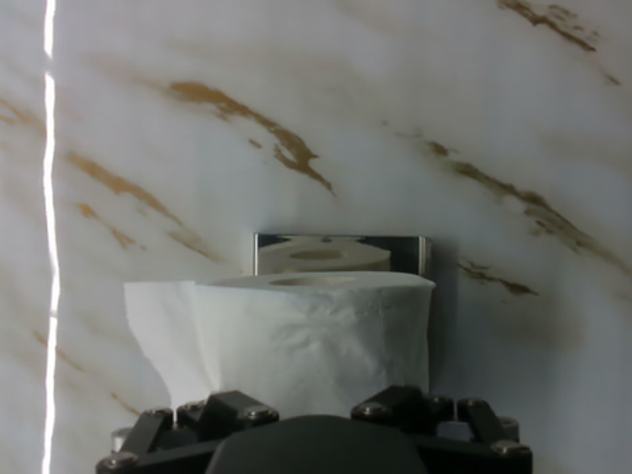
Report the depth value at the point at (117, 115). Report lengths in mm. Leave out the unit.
346

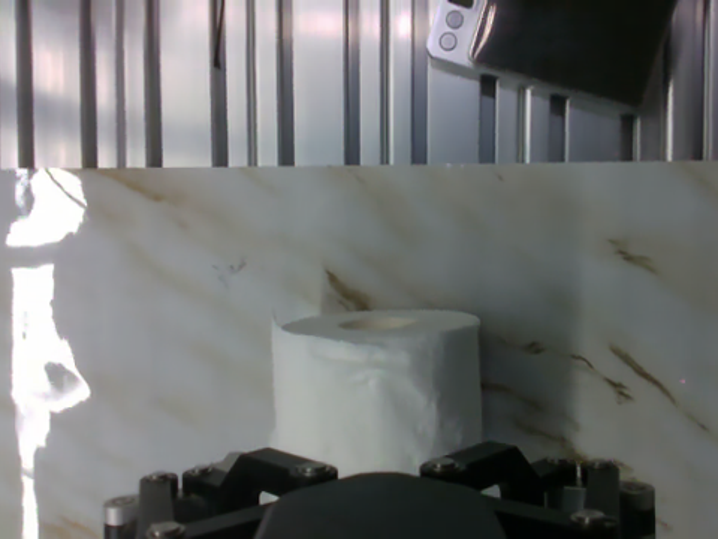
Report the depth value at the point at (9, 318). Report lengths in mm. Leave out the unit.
427

